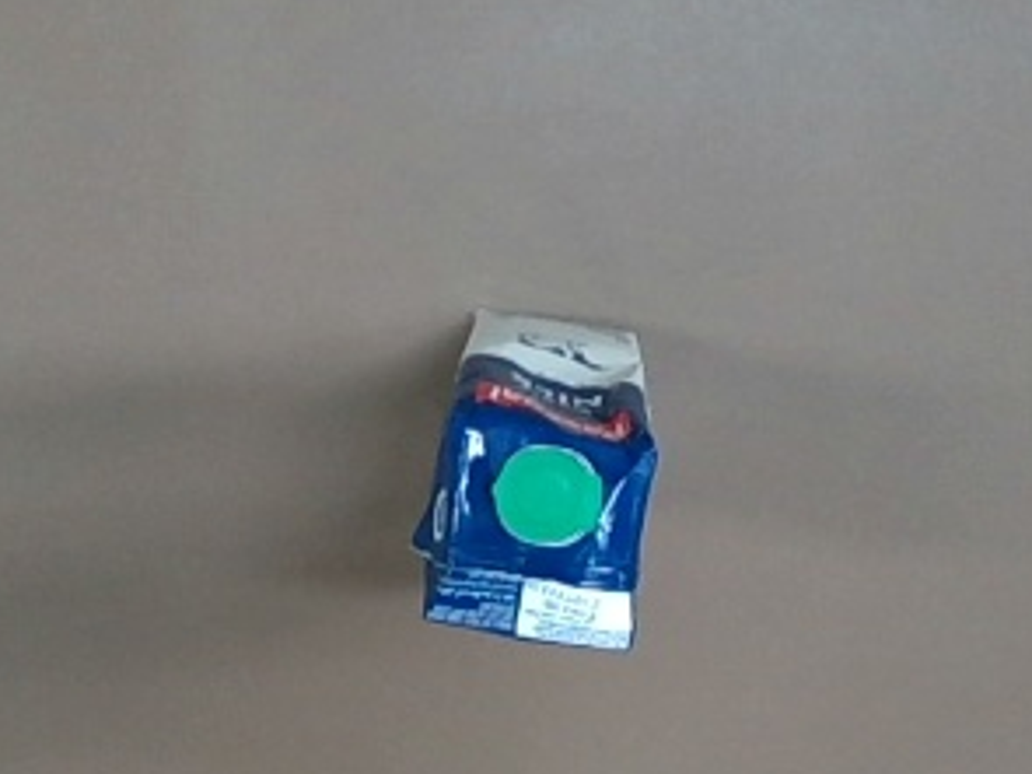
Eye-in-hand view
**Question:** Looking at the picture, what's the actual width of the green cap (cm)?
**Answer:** 3.5cm

